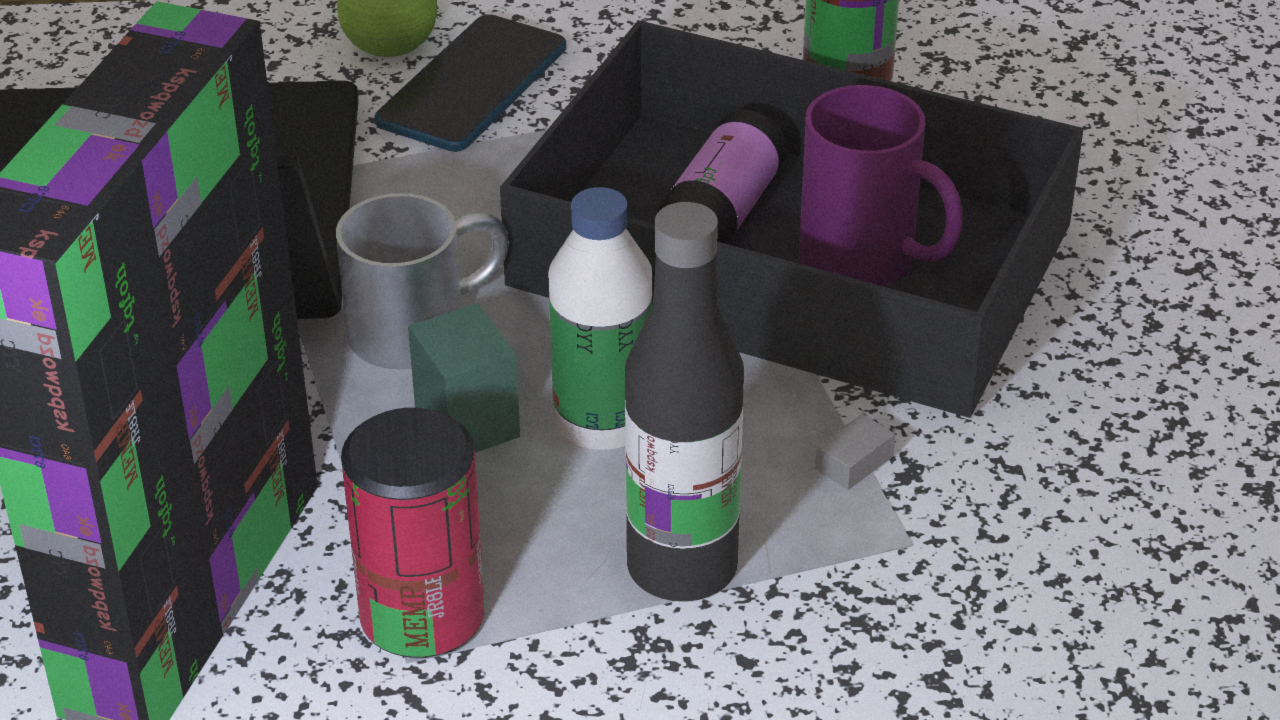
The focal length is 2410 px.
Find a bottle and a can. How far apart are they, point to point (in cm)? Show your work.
Bottle: at (595, 319), depth ≈ 130.7 cm
Can: at (414, 531), depth ≈ 118.5 cm
Difference in the image plane ≈ 13.7 cm
Depth difference = 130.7 - 118.5 = 12.2 cm
Straight-line distance = sqrt(difference in the image plane^2 + depth difference^2) = sqrt(13.7^2 + 12.2^2) = 18.3 cm
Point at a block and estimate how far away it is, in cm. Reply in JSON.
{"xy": [467, 374], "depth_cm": 132.9}
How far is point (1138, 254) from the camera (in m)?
1.506
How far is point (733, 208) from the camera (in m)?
1.479
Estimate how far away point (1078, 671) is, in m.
1.243
